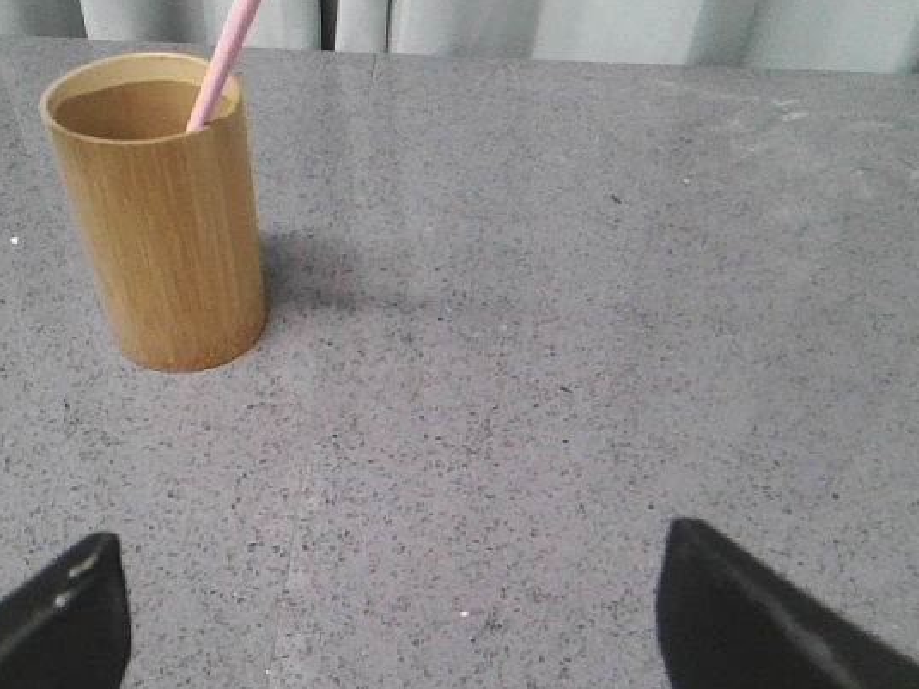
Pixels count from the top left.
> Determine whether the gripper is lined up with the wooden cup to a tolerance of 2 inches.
Nope.
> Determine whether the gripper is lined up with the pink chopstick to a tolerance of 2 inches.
Nope.
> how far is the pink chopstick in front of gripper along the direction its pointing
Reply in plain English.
9.3 inches in the pointing direction.
